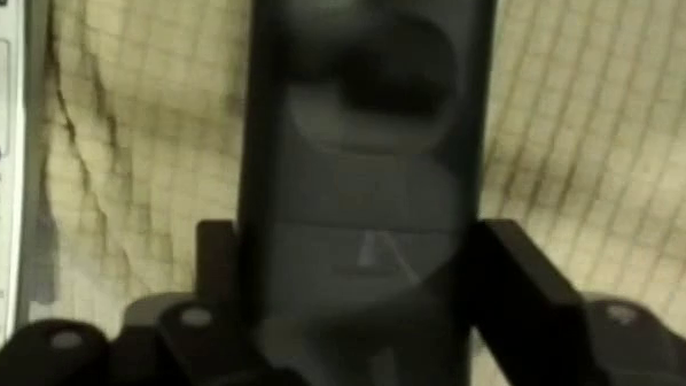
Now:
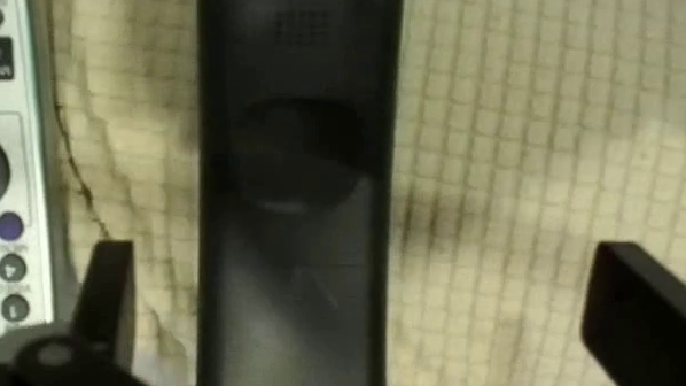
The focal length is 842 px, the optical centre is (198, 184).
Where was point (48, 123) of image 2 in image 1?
[37, 54]
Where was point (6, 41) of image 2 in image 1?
out of view
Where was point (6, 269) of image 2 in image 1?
out of view
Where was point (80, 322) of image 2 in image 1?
on the gripper
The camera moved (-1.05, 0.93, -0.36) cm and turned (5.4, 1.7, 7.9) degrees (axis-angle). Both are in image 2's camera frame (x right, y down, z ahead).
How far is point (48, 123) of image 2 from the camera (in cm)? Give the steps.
Same point in image 1: (37, 54)
Lens distortion: small
Without the rotation = (37, 54) rotated by (-5.4, -1.7, -7.9) degrees = (2, 158)
Disparity in x = 2 - 48 = -46 px
Pixels from centre = 2 - 198 = -196 px
Depth = (focal length × move right - pixels from centre × move ahead) / disparity = (842 × (-1.05) - (-196) × (-0.36)) / (-46) = (-884.1 - 70.56) / (-46) = -954.66 / (-46) = 20.8 cm
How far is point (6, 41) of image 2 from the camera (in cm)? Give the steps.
Same point in image 1: out of view, so can't triangulate
Depth by eye ≈ 20.1 cm
